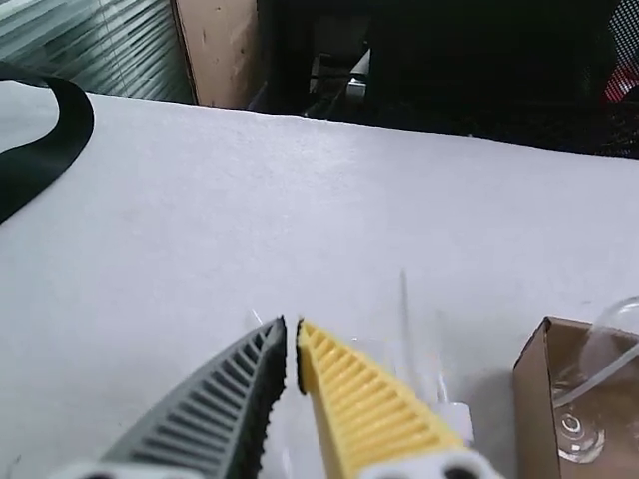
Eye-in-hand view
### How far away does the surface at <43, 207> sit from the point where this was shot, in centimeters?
35.4

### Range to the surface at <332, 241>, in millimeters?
335

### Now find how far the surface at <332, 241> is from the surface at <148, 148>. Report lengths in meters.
0.204

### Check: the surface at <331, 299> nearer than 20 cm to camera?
no

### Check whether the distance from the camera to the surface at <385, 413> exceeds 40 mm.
yes

